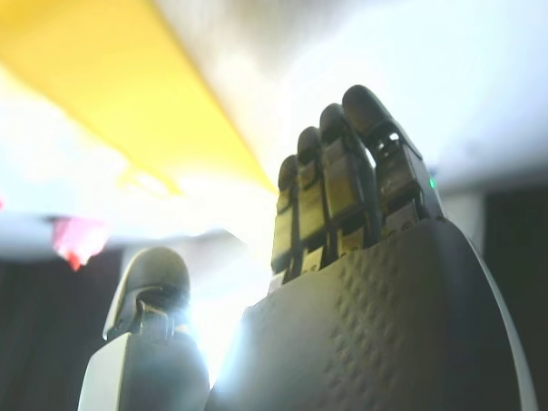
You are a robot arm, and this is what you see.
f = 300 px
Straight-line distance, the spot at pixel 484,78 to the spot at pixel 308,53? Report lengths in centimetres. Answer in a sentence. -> The straight-line distance between the spot at pixel 484,78 and the spot at pixel 308,53 is 12.3 cm.
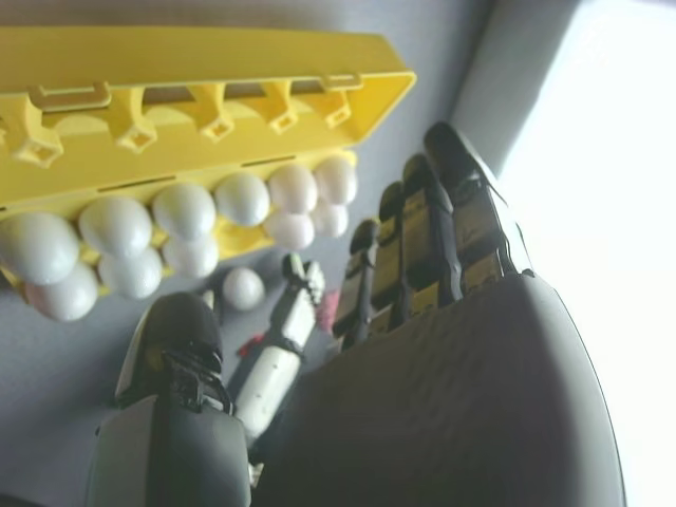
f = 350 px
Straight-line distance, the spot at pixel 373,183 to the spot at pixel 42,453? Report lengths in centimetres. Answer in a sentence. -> The straight-line distance between the spot at pixel 373,183 and the spot at pixel 42,453 is 51.2 cm.
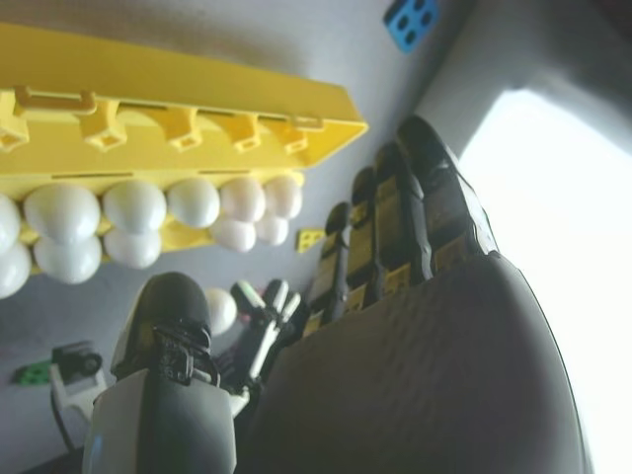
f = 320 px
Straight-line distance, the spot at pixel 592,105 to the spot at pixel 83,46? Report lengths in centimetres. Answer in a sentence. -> The straight-line distance between the spot at pixel 592,105 and the spot at pixel 83,46 is 35.2 cm.
